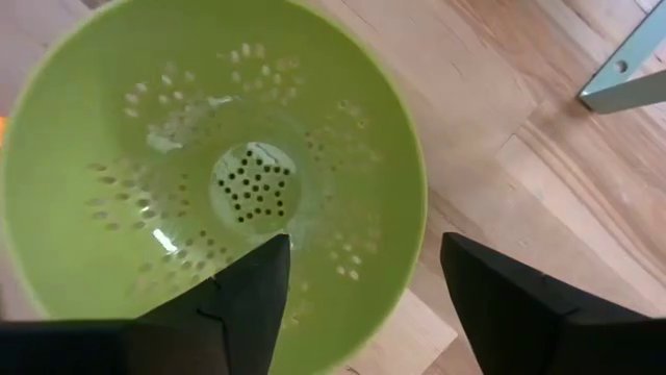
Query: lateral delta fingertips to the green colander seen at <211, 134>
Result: Left 77 mm
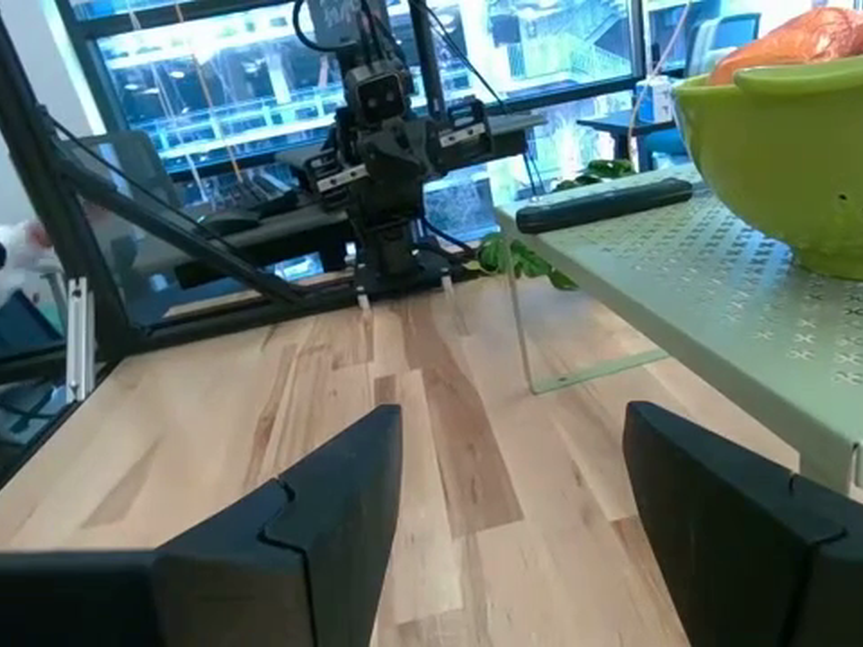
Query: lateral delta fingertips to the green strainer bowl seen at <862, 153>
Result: Right 92 mm
